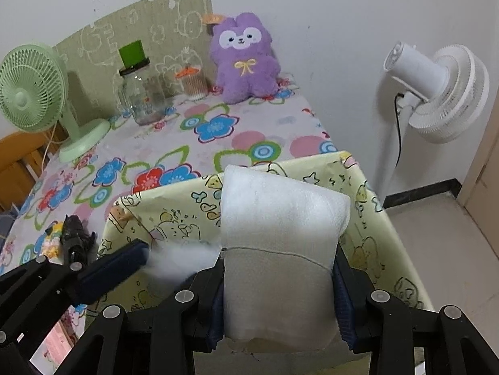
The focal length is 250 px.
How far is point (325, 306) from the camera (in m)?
0.088
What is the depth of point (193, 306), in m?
0.072
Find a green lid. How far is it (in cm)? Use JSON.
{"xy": [132, 54], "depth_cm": 38.4}
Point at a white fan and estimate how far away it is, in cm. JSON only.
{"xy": [446, 94], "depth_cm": 46.8}
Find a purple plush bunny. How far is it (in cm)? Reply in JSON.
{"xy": [242, 54], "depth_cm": 45.1}
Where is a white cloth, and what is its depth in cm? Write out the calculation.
Location: (282, 227)
Opposite edges: (225, 256), (332, 268)
Size in pixels = sqrt((332 - 225)^2 + (268 - 256)^2) = 108 px
Physical size: about 4.4 cm
Distance = focal length * physical size / size in pixels = 250 * 4.4 / 108 = 10.2 cm
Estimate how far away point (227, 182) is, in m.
0.118
